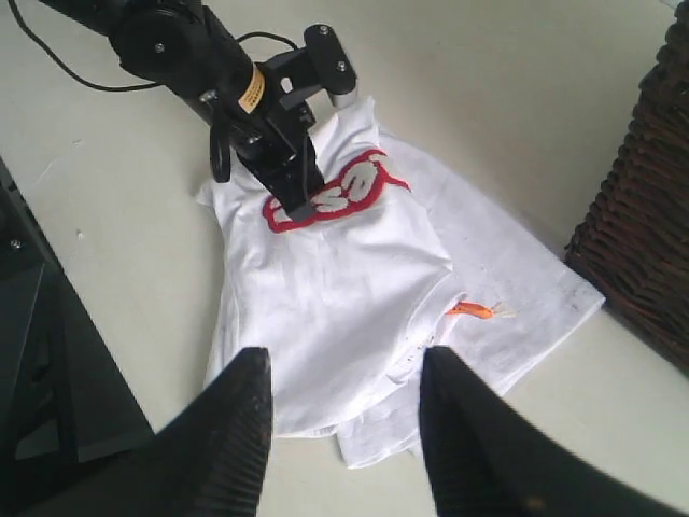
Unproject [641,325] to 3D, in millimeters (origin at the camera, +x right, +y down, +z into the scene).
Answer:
(234, 71, 419)

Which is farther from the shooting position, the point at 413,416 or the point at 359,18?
the point at 359,18

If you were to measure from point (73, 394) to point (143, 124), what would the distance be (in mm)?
301

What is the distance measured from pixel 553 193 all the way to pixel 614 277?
114mm

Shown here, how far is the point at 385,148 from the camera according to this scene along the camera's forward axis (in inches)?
21.08

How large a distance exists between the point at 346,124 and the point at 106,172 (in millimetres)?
259

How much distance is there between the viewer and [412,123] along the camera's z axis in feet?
1.811

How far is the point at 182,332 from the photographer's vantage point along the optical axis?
473 millimetres

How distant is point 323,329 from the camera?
1.481 ft

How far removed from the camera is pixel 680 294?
35.9 centimetres

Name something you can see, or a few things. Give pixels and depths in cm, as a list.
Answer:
- T-shirt (346, 281): 46.6 cm

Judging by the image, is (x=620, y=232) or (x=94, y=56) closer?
(x=620, y=232)

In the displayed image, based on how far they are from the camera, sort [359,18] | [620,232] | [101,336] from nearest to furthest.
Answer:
[620,232]
[101,336]
[359,18]

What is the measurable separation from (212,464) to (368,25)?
2.042ft

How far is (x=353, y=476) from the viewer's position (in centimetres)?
40.1

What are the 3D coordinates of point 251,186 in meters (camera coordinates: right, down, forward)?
(-0.090, -0.048, 0.527)

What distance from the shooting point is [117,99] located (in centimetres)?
61.2

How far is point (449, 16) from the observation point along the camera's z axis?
619mm
